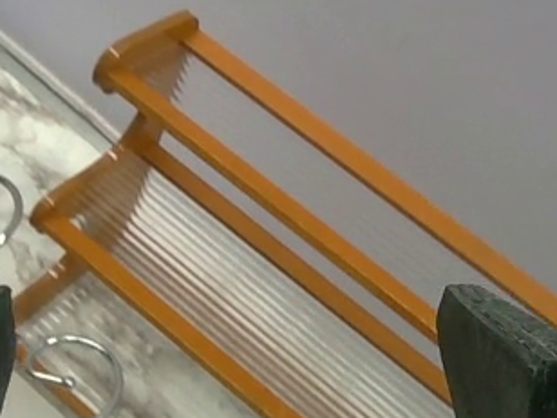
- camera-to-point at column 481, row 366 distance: 0.124 metres
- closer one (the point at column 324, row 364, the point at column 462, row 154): the point at column 462, row 154
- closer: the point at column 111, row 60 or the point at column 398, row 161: the point at column 111, row 60
